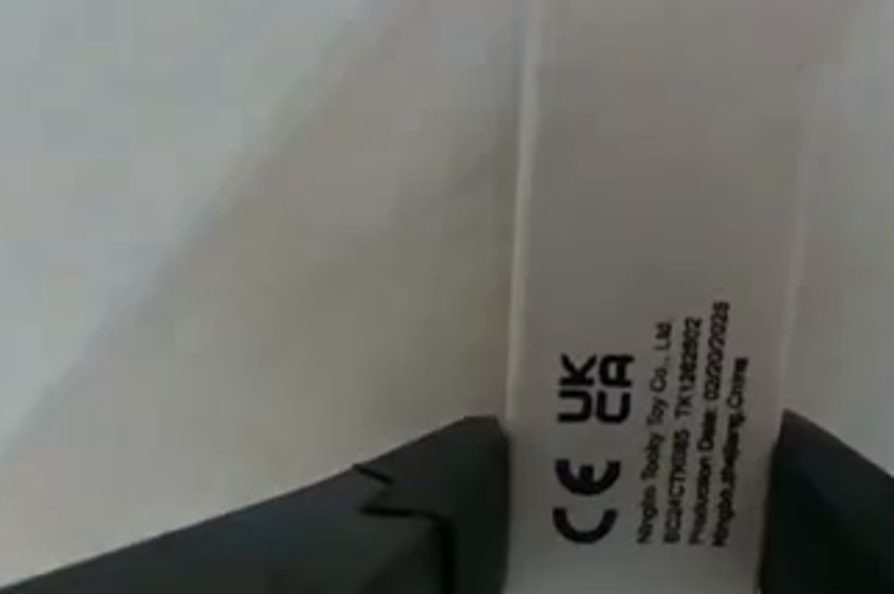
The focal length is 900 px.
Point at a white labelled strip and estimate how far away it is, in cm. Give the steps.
Position in the image: (656, 298)
Endpoints: (511, 294), (788, 306)
Size in the image = sqrt((788 - 511)^2 + (306 - 294)^2) = 277 px
Actual size: about 3.3 cm
Depth = focal length * actual size / size in the image = 900 * 3.3 / 277 = 10.7 cm
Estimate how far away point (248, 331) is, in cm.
12.2
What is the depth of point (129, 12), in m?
0.12
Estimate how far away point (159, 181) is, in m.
0.12
